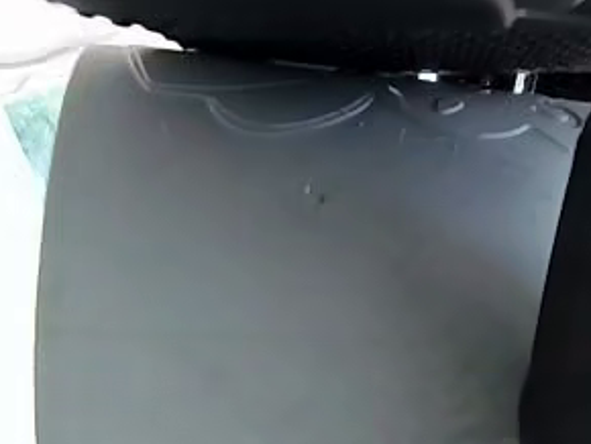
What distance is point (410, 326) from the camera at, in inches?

Looks like 2.7 inches.

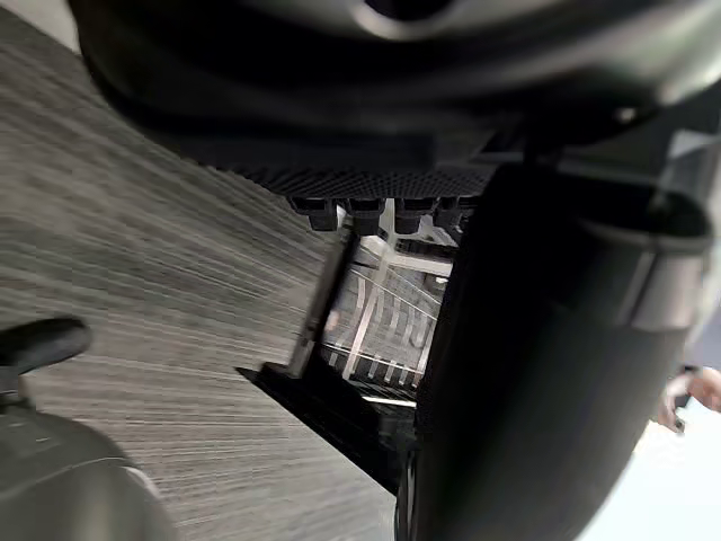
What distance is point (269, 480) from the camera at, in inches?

Looks like 37.1 inches.

